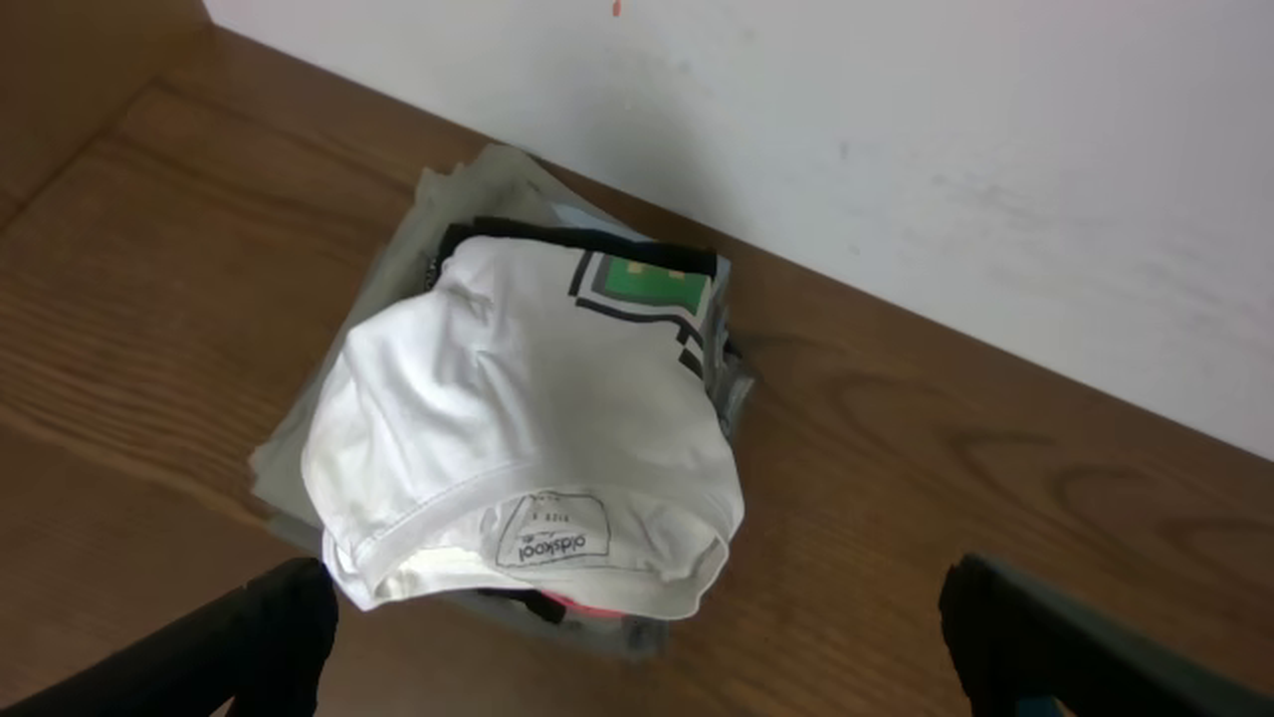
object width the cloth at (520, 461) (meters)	0.221
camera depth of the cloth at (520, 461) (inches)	13.0
